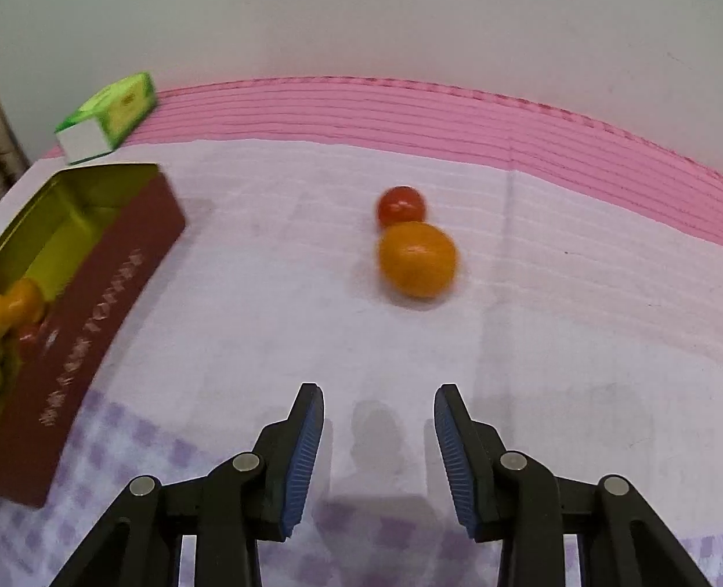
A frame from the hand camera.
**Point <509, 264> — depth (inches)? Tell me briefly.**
The estimated depth of point <509, 264> from the camera is 7.8 in.

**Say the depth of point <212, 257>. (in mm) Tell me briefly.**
From the viewpoint of this photo, point <212, 257> is 215 mm away.

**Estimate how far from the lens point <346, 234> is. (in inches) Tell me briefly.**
The z-distance from the camera to point <346, 234> is 8.6 in.

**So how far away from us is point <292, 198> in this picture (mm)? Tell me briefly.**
The camera sees point <292, 198> at a depth of 243 mm.

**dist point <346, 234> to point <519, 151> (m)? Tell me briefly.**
The 3D distance between point <346, 234> and point <519, 151> comes to 0.177 m.

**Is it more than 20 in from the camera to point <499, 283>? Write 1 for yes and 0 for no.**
0

